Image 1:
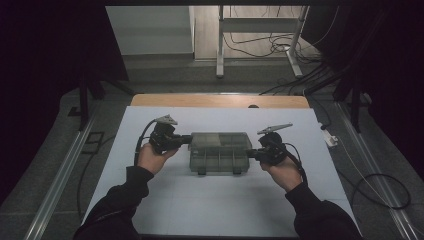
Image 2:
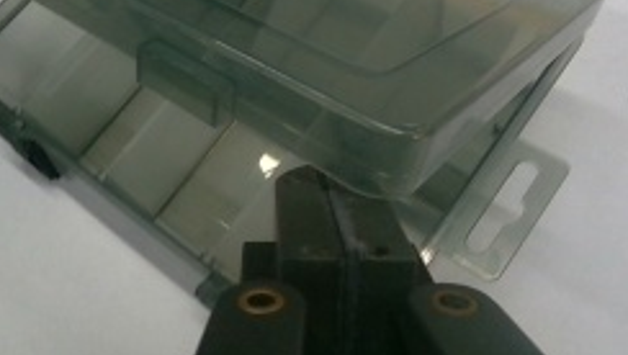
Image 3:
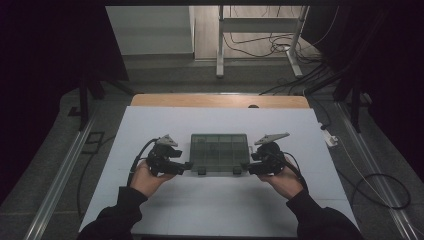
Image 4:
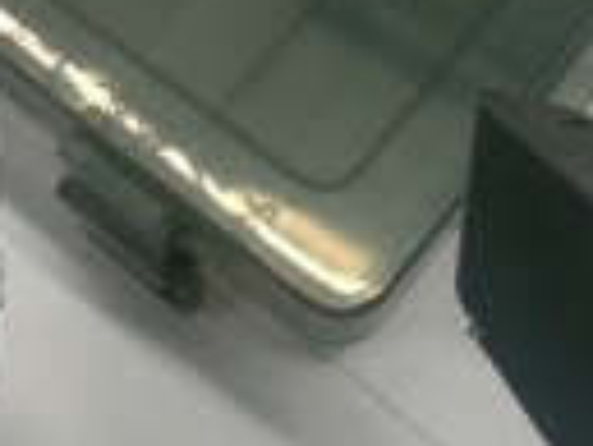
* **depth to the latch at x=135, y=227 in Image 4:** 16 cm
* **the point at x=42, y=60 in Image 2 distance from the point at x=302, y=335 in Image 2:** 23 cm
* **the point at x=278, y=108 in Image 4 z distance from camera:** 20 cm
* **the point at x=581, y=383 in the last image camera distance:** 9 cm
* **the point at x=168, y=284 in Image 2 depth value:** 21 cm
